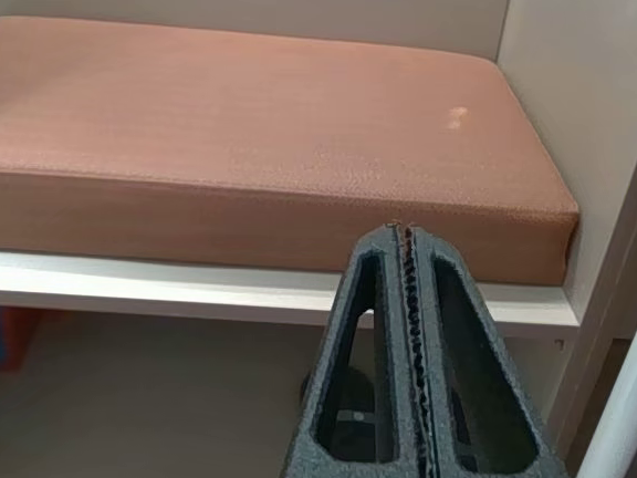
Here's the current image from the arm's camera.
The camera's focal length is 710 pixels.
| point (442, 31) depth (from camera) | 985 mm. |
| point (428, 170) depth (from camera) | 671 mm. |
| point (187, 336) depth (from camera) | 1073 mm. |
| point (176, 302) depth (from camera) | 625 mm. |
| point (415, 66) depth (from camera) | 919 mm. |
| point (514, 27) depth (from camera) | 923 mm. |
